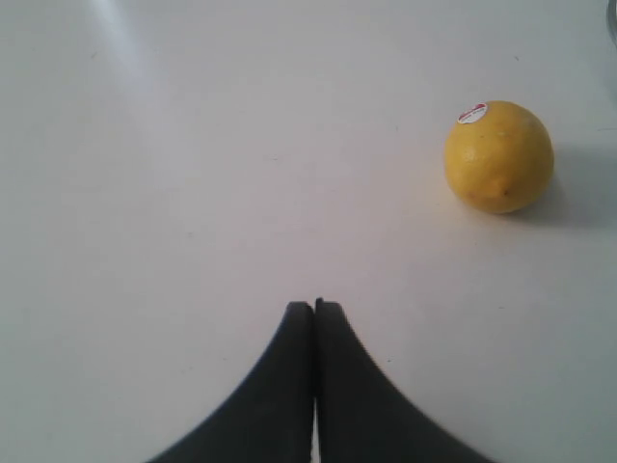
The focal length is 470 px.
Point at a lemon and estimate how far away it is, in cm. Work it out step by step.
Pixel: (498, 157)
Edges: (499, 100), (499, 214)
Size in pixels = 214 - 100 = 114 px
Actual size: about 6.0 cm
Depth = focal length * actual size / size in pixels = 470 * 6.0 / 114 = 24.7 cm
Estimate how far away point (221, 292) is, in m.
0.254
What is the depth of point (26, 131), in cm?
36.8
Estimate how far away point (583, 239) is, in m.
0.254
